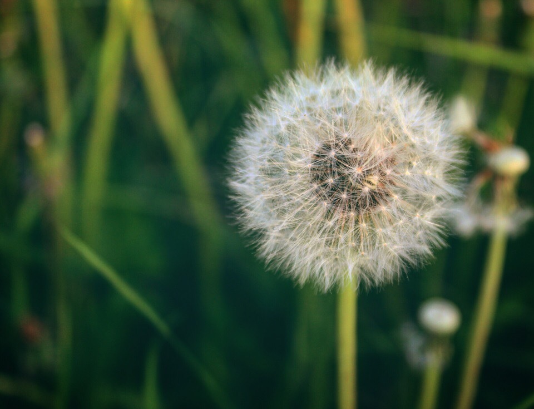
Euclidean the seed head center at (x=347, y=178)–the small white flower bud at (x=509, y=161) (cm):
4
